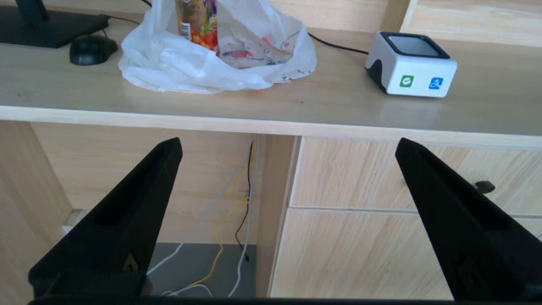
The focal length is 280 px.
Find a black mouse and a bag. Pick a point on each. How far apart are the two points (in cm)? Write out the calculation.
Black mouse: pixel (93, 47), depth: about 40.8 cm
Bag: pixel (266, 46), depth: about 49.0 cm
Gap across the image: about 25.9 cm
Depth gap = 49.0 - 40.8 = 8.2 cm
Straight-line distance = sqrt(gap across the image^2 + depth gap^2) = sqrt(25.9^2 + 8.2^2) = 27.2 cm
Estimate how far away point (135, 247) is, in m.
0.081
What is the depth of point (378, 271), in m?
0.555
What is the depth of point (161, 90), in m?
0.359
